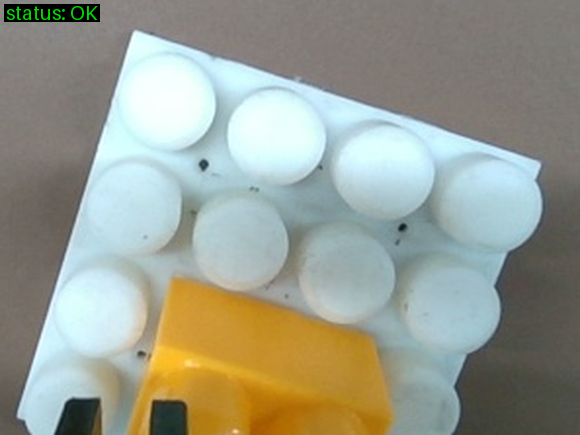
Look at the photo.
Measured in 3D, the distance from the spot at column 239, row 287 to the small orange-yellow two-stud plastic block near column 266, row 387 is three centimetres.
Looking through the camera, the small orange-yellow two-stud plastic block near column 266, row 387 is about nineteen centimetres away.
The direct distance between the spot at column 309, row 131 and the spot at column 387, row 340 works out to seven centimetres.
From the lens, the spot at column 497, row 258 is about twenty-four centimetres away.
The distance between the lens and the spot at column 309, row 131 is twenty-one centimetres.
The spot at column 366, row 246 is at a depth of twenty-two centimetres.
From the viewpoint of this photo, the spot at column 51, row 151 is twenty-two centimetres away.
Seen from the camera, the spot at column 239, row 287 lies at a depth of twenty-one centimetres.
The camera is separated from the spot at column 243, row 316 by twenty-one centimetres.
